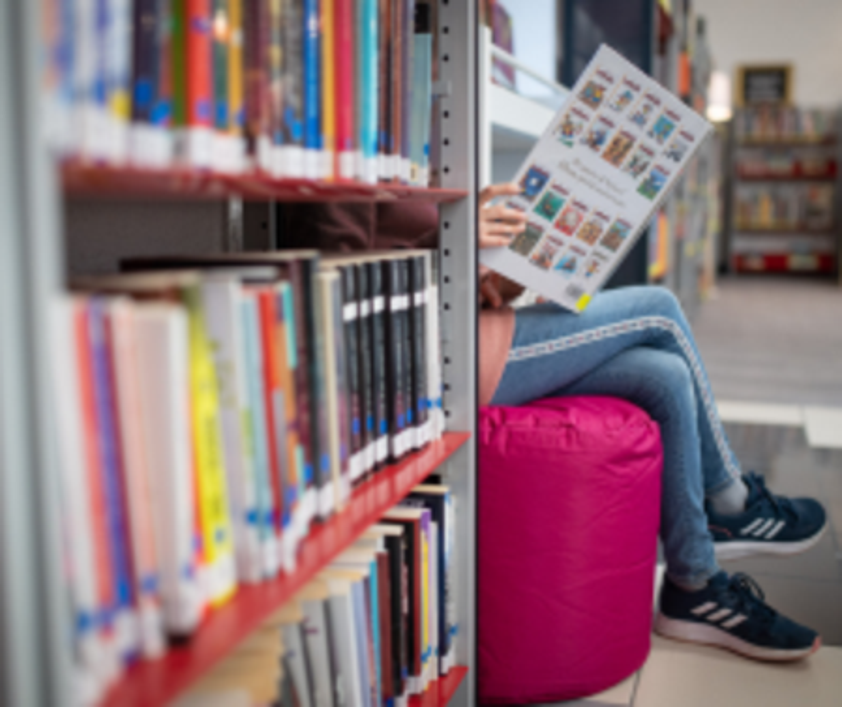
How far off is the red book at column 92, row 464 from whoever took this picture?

868 millimeters

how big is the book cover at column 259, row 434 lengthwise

213 millimeters

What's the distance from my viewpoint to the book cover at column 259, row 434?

1051 millimeters

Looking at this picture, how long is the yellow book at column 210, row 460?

222 millimeters

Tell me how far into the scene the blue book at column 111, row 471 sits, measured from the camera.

883 millimeters

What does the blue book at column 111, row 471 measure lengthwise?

226 millimeters

